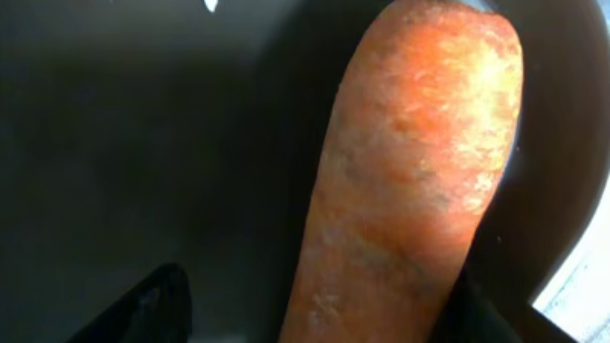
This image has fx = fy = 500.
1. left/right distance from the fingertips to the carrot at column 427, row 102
right 1.7 cm
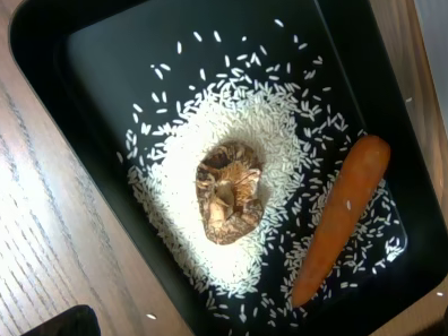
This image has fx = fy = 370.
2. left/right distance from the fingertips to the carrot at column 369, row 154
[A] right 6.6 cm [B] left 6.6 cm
A
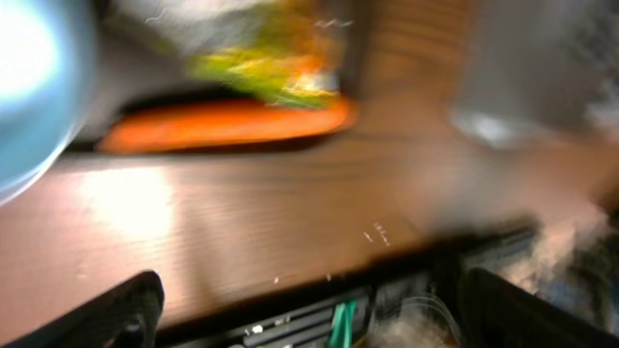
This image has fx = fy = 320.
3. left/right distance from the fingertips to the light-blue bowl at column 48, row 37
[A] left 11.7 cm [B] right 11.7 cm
A
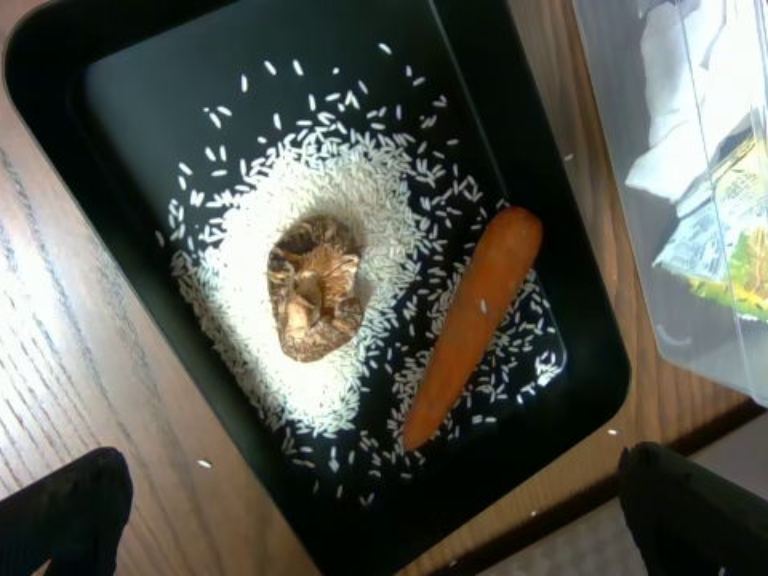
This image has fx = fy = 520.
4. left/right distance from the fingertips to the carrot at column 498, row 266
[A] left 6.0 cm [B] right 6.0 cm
B
